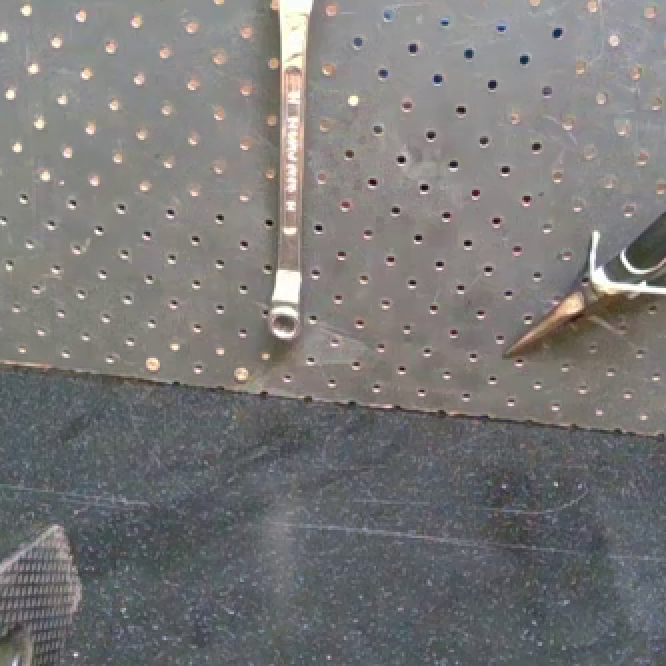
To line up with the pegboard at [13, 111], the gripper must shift left.
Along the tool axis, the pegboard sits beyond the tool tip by 10 inches.
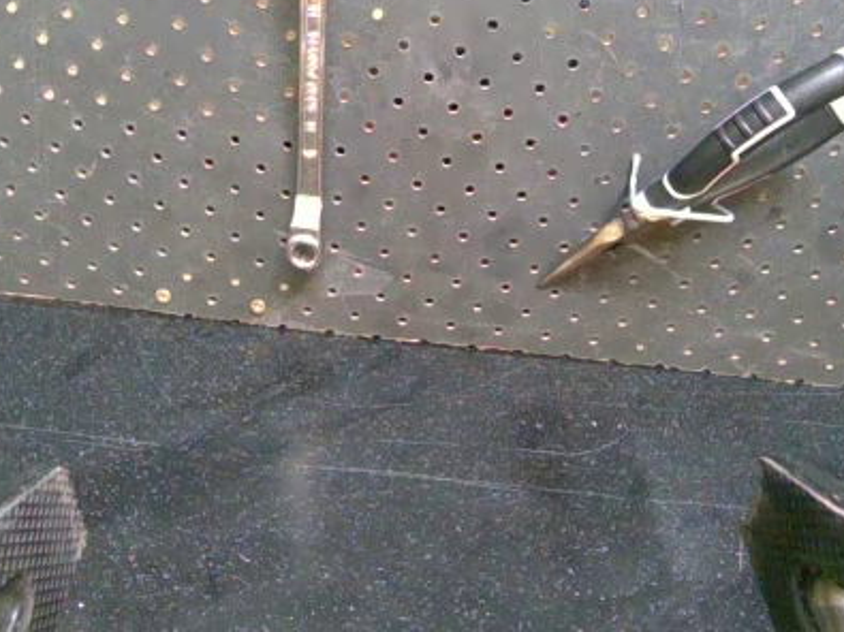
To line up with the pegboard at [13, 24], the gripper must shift left.
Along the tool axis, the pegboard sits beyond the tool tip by 10 inches.
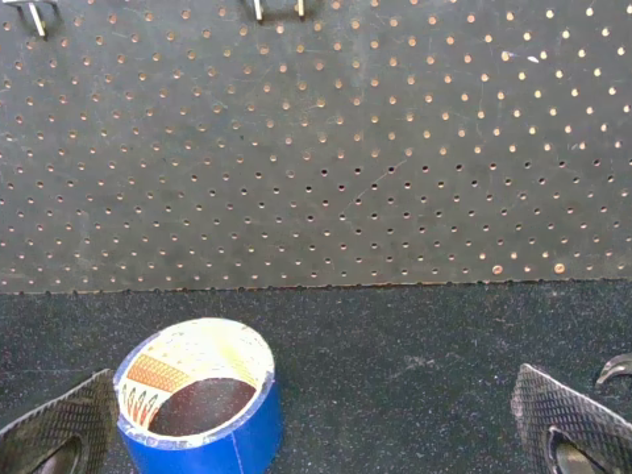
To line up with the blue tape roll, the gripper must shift left.
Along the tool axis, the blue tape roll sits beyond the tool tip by 3 inches.
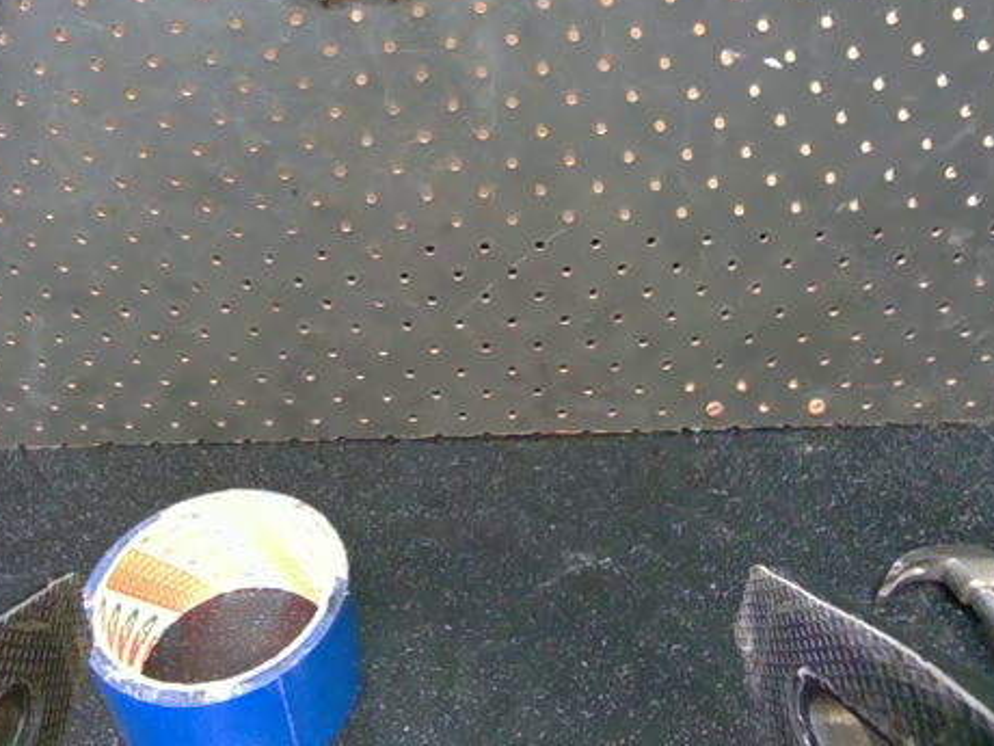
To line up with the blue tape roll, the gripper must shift left.
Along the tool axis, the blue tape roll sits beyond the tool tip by 3 inches.
